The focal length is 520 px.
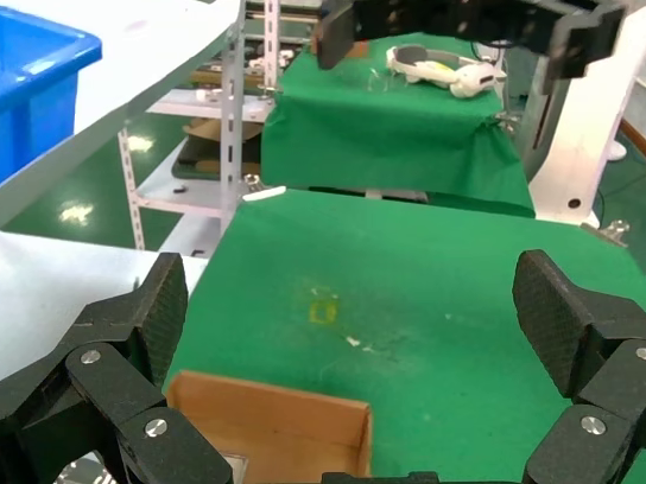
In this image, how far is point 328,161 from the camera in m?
1.588

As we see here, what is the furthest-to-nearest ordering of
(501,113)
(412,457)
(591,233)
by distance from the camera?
(501,113), (591,233), (412,457)

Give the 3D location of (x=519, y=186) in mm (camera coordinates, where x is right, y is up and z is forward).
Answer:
(569, 160, 1502)

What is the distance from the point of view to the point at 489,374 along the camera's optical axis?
1.969ft

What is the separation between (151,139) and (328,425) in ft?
9.343

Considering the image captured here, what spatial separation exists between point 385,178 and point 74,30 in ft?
4.365

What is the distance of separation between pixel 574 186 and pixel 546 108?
1.296 ft

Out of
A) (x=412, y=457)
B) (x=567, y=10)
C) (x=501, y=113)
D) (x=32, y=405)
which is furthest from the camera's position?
(x=501, y=113)

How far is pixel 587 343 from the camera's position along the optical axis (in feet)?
0.397

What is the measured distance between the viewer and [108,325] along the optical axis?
11.6 cm

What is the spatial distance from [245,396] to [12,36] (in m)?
0.352

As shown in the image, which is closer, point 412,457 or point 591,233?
point 412,457

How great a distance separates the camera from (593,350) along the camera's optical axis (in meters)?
0.119

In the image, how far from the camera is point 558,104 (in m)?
2.213

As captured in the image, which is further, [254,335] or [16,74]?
[254,335]

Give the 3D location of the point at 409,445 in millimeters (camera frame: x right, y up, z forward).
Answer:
(85, -200, 511)

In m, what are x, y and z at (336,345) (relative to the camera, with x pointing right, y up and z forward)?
(0.016, -0.124, 0.620)

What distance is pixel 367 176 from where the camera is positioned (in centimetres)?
160.9

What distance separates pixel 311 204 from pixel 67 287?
1.412ft

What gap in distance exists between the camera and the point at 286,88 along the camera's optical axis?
1.496m

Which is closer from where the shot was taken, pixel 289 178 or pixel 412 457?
pixel 412 457

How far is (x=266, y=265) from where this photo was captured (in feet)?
2.422

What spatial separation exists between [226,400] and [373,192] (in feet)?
3.944
